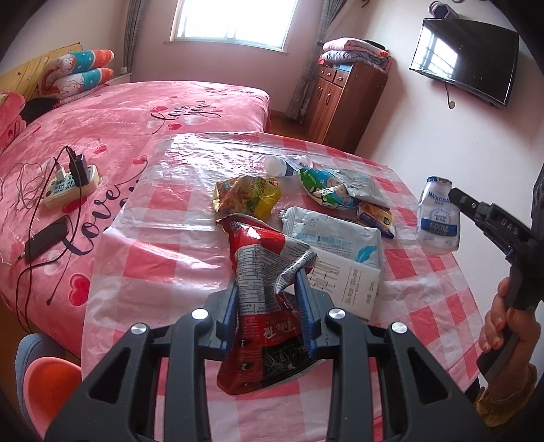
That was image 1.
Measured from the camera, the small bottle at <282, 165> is 33.5 centimeters away.
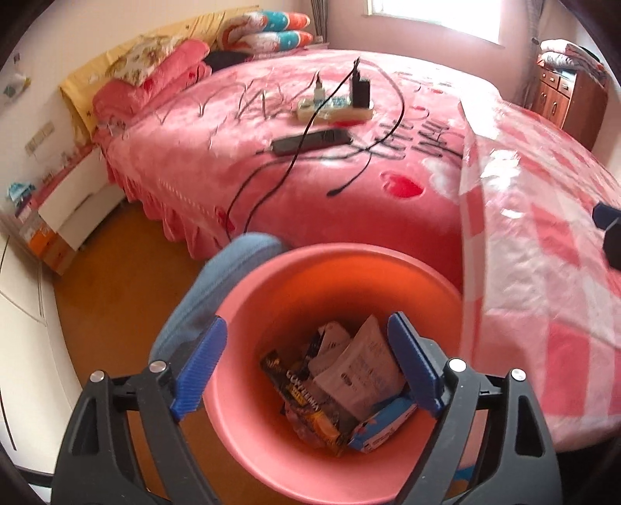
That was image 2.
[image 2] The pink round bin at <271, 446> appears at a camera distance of 15.9 centimeters.
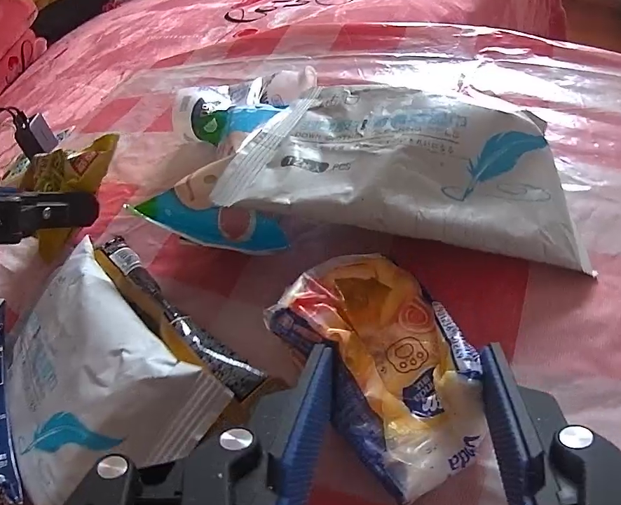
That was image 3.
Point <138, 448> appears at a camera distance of 11.3 centimeters.
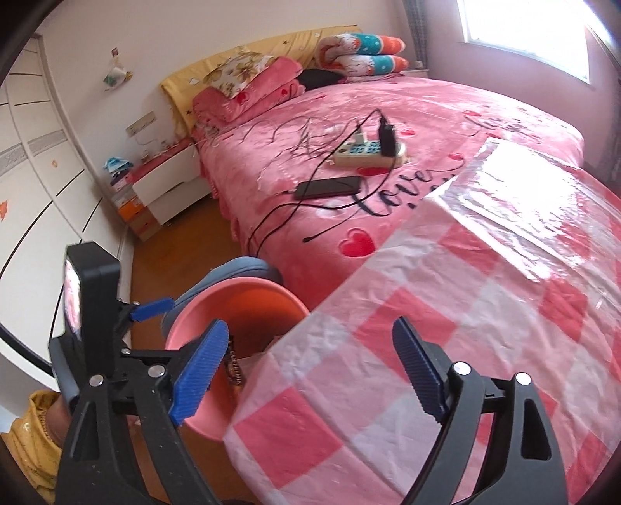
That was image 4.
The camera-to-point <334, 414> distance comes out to 12.8 centimeters.
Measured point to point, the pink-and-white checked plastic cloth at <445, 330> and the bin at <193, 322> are 31.3 centimeters apart.
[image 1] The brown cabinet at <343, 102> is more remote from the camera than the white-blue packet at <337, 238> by 107.5 centimeters.
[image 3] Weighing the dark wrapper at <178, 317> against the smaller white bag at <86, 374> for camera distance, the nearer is the smaller white bag.
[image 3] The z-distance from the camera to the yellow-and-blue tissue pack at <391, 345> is 12.4 centimeters.
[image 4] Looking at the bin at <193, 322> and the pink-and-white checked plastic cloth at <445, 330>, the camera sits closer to the pink-and-white checked plastic cloth.
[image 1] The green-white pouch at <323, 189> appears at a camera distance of 31.8 centimeters.
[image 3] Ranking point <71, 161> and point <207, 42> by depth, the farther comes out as point <207, 42>.
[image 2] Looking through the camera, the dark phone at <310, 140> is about 38.5 centimeters away.
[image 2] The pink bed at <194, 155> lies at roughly 43.8 centimeters from the camera.
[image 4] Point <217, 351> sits 9.9 centimeters from the camera.
